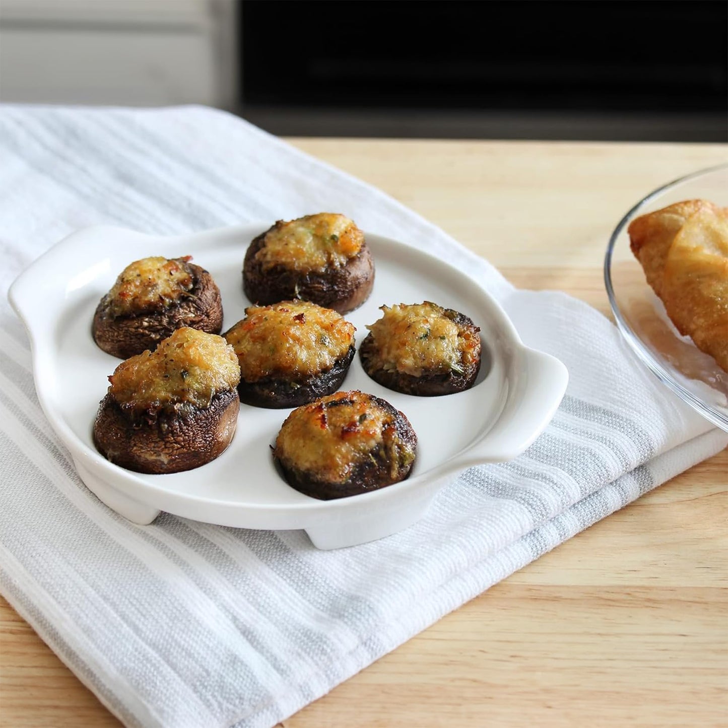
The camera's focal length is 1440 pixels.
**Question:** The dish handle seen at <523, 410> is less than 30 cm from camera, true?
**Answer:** no

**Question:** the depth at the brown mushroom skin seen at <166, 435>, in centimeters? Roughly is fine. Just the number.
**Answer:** 46

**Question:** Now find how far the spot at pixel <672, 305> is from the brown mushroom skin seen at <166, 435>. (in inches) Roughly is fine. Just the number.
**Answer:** 9

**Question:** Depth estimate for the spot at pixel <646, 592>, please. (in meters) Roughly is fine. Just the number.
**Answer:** 0.47

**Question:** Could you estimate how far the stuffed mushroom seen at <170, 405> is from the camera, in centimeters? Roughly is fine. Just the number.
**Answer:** 46

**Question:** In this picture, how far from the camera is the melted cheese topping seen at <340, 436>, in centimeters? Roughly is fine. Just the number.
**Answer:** 46

